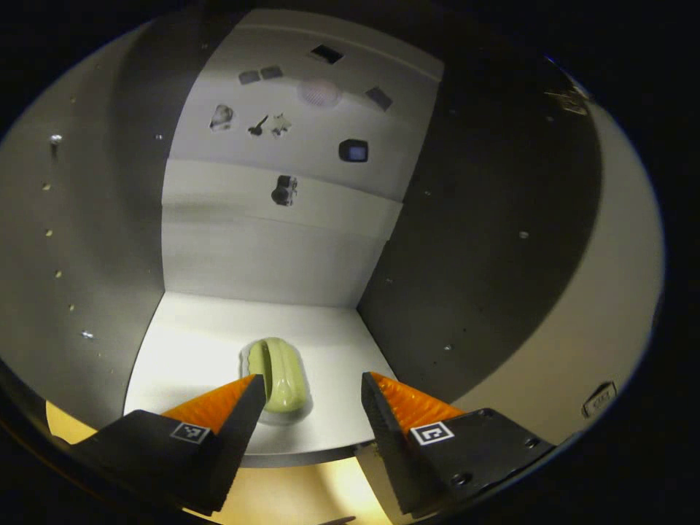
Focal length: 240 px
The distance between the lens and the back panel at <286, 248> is 34 centimetres.
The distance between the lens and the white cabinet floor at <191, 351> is 22 centimetres.
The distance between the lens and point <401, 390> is 12 centimetres.
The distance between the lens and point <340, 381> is 27 centimetres.
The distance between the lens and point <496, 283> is 20 centimetres.
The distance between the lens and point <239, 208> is 28 centimetres.
